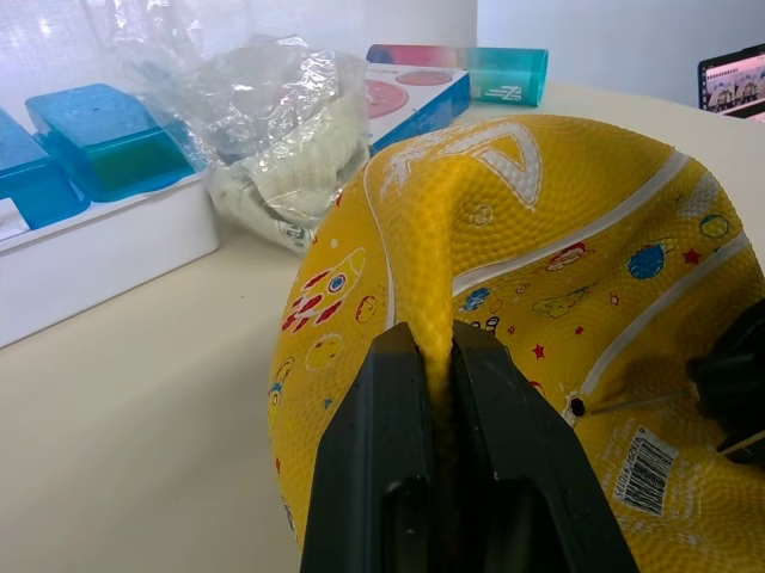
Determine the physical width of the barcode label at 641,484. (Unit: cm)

1.6 centimeters

